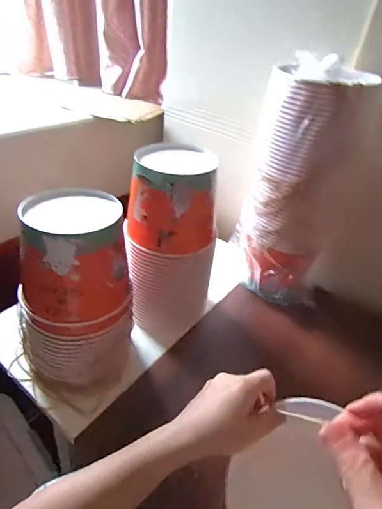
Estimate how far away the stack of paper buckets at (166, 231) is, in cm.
59.8
